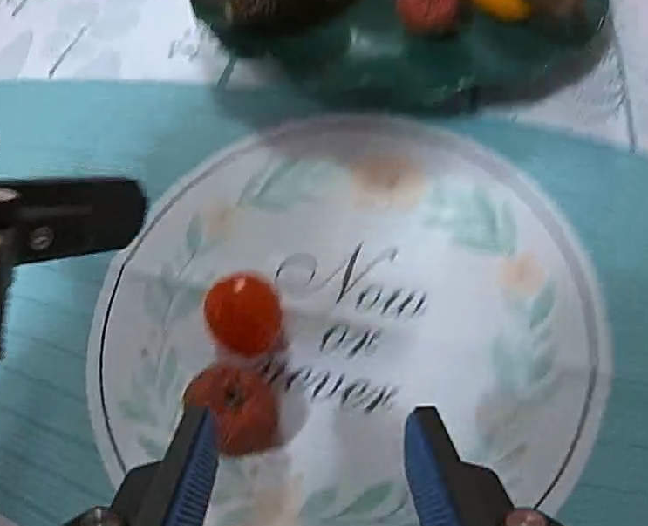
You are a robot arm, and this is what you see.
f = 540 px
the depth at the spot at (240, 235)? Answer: 22.0 cm
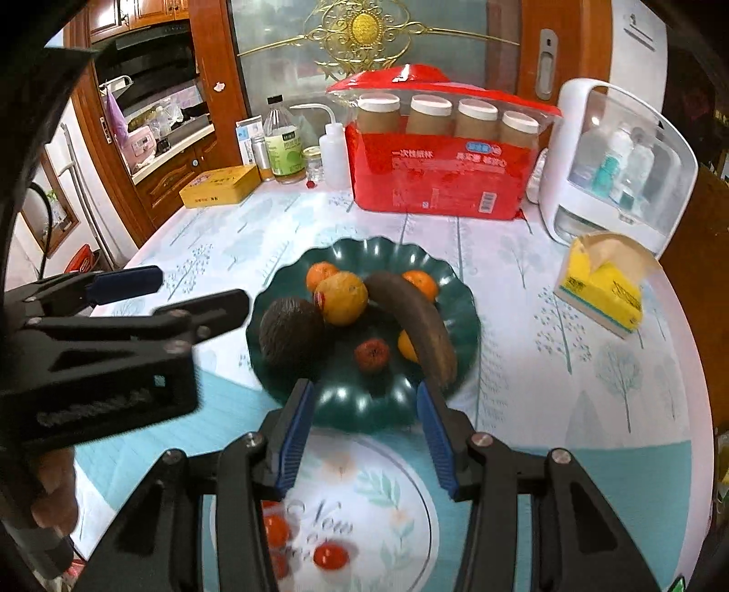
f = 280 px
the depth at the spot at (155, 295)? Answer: 36.1 cm
